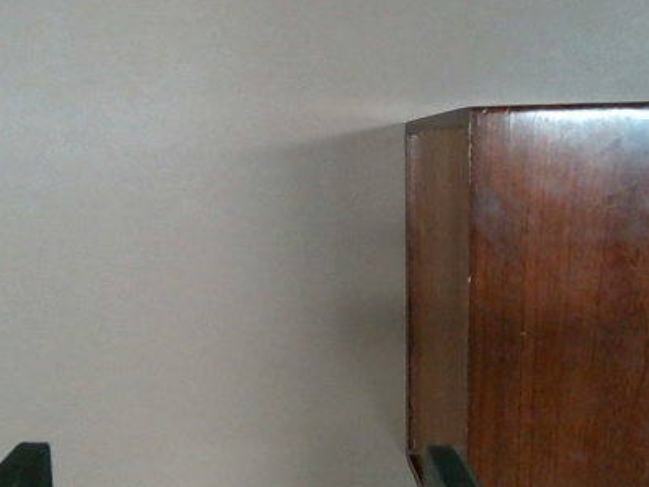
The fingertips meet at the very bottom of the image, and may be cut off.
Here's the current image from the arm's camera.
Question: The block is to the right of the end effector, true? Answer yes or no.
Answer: Yes

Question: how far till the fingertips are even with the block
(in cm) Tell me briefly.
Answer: Something like 25.8 centimetres.

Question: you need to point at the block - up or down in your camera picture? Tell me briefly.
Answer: Nudge it up.

